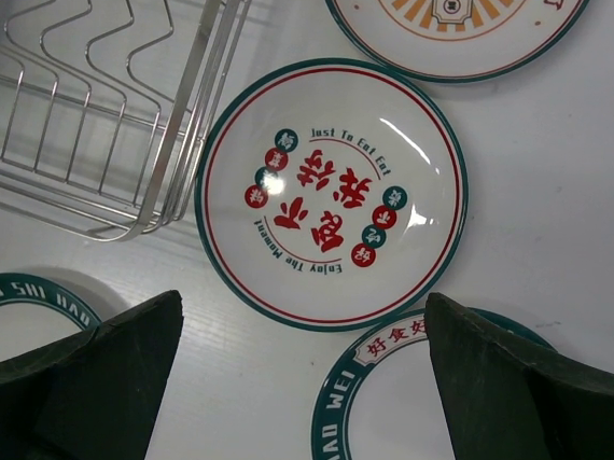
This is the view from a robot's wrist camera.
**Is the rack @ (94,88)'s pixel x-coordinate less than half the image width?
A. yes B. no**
A.

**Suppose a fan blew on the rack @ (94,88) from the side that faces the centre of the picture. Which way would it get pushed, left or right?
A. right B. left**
B.

